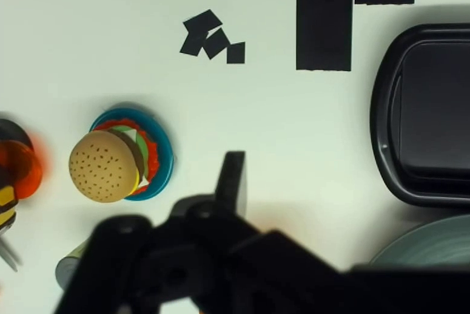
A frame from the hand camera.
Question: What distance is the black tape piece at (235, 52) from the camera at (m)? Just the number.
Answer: 0.417

